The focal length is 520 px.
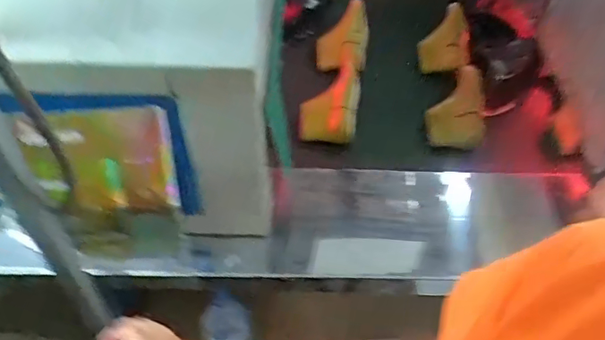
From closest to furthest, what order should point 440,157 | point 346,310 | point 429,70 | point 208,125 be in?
1. point 208,125
2. point 440,157
3. point 429,70
4. point 346,310

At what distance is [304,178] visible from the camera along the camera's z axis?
98.6cm

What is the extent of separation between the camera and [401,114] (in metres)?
1.109

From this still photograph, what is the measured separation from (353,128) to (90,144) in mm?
530

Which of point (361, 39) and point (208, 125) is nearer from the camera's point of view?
point (208, 125)

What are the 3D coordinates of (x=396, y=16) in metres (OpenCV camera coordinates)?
(0.229, -0.372, 1.263)

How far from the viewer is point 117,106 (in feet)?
2.147

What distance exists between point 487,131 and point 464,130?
0.071m

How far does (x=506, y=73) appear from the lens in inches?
42.22

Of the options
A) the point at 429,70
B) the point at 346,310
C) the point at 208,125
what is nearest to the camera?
the point at 208,125

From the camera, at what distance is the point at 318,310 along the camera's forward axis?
4.618 ft

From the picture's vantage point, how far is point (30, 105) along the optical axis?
0.491m

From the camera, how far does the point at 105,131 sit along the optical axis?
0.678 metres

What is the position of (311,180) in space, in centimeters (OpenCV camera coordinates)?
(1.6, 1.9, 98.4)

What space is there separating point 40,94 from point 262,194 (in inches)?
13.56

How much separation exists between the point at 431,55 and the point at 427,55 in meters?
0.014

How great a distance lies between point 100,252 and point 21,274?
12.4 cm

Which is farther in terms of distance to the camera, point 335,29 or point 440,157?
point 335,29

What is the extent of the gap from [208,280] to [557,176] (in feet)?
2.116

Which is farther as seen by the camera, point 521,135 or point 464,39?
point 464,39

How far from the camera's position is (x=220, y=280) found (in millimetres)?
843

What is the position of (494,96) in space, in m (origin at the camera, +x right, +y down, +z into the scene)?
(0.400, -0.154, 1.085)

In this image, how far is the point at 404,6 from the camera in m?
1.280
